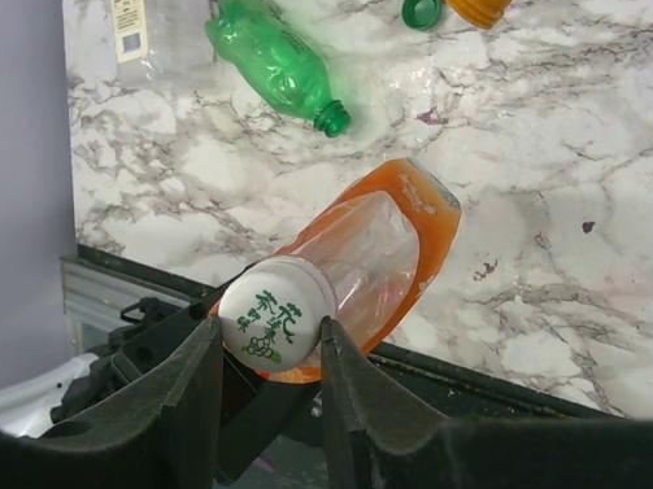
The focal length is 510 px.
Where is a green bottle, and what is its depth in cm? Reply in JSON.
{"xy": [273, 62], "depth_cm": 43.5}
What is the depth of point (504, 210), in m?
0.404
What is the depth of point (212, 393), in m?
0.117
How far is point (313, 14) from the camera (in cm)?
46.3
